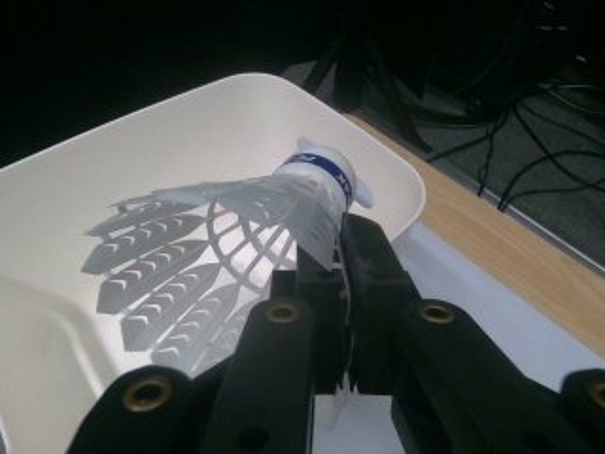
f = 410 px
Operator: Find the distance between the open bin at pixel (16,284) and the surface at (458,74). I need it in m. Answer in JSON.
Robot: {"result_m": 1.456}
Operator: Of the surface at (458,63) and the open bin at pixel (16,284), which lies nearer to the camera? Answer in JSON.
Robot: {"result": "open bin at pixel (16,284)"}
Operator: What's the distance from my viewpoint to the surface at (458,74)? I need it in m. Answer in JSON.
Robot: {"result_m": 1.410}
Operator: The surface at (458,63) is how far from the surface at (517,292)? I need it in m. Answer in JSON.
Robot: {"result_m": 1.213}
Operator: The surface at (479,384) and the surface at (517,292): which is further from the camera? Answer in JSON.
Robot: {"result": "surface at (517,292)"}
